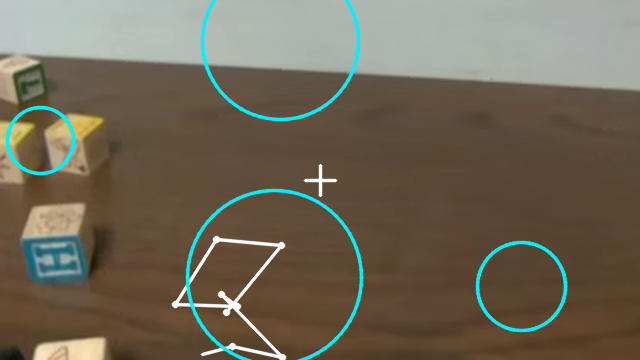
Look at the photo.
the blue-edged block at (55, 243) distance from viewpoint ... 34.9 cm
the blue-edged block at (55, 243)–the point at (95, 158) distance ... 12.0 cm
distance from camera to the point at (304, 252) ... 38.7 cm
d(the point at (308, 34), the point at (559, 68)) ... 23.9 cm
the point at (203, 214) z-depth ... 41.7 cm
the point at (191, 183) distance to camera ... 44.9 cm
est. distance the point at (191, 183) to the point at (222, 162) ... 3.4 cm
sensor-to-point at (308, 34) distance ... 60.2 cm
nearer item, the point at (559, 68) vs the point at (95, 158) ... The point at (95, 158)
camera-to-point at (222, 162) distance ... 47.3 cm
